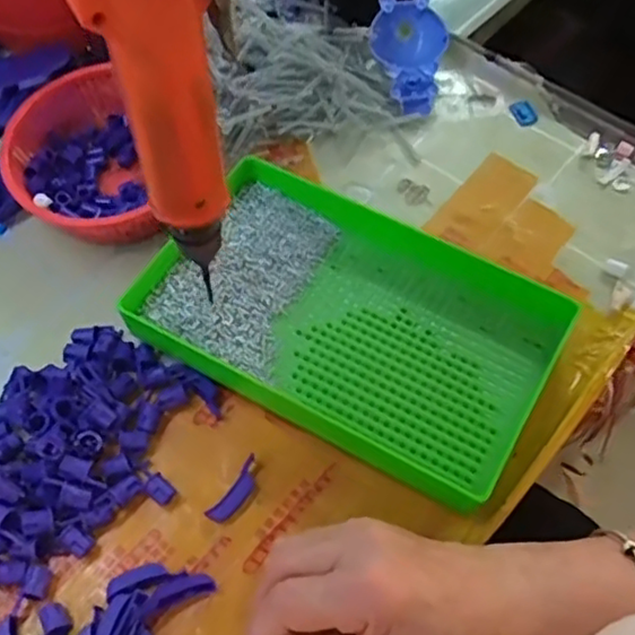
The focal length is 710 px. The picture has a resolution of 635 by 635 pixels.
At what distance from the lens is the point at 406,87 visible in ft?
1.868

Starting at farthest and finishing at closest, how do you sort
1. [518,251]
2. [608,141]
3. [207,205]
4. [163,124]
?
[608,141] → [518,251] → [207,205] → [163,124]

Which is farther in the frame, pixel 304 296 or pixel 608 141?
pixel 608 141

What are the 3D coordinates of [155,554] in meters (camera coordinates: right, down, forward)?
(-0.089, 0.130, 0.383)

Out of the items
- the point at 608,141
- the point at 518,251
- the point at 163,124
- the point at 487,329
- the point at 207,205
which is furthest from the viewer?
the point at 608,141

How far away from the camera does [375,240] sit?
1.570 ft

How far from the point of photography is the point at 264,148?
54.6 centimetres

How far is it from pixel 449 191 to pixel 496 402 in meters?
0.181

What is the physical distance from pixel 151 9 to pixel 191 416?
25.4 centimetres

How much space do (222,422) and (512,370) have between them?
0.181 meters

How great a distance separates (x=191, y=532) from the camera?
39.0cm

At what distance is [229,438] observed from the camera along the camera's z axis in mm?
422

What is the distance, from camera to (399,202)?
52.7 centimetres

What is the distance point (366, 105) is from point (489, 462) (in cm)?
29.4

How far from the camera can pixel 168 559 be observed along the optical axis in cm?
38.2

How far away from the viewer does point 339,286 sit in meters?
0.472

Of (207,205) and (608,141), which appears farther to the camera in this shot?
(608,141)

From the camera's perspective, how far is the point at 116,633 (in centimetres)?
35.1

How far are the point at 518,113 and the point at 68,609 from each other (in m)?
0.476

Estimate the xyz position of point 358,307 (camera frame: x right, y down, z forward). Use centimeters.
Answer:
(2.6, -0.6, 46.2)

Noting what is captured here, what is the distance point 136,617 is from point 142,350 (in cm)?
16.0

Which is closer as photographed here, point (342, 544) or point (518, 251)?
point (342, 544)

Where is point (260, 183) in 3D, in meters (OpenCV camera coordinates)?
(-0.039, -0.092, 0.502)
